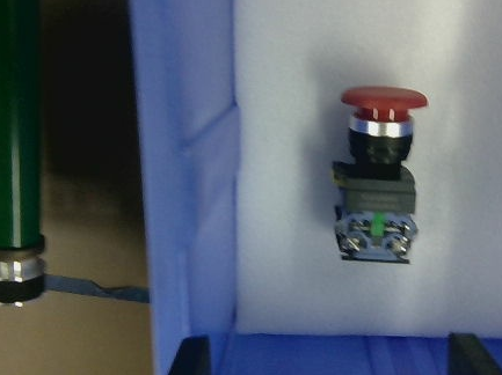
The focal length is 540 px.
**Which way does the red button need to move, left or right, to be horizontally centred in the photo?**
left

**Gripper should back off from the red button. Down or up in the image?**
down

